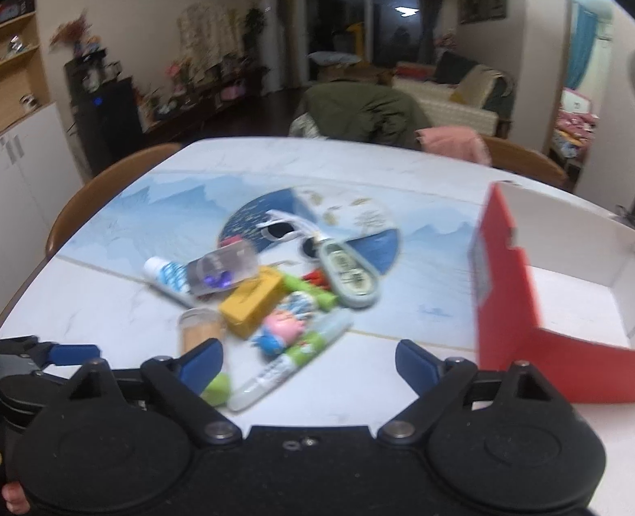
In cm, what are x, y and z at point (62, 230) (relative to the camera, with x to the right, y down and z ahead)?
(-49.9, -6.2, 43.6)

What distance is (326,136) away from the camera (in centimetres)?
121.1

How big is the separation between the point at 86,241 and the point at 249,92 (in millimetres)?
4127

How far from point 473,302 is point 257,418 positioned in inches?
10.39

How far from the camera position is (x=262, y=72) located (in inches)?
155.18

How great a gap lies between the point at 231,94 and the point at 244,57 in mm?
842

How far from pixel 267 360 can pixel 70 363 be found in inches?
7.37

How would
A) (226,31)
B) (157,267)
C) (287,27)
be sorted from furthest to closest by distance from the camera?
1. (287,27)
2. (226,31)
3. (157,267)

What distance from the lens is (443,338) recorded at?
0.284 meters

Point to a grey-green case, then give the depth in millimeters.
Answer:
(350,274), 322 millimeters

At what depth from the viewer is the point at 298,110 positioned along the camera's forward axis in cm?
117.5

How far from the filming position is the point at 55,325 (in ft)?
0.950

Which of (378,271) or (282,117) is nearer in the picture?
(378,271)

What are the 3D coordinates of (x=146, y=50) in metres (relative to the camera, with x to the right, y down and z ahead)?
(-1.678, -2.107, 2.134)

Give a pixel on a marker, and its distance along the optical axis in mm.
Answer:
[293, 363], 253 mm

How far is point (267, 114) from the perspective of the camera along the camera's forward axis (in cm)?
330.4

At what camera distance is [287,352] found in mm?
261

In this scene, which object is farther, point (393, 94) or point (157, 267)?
point (393, 94)

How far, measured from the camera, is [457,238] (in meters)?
0.401
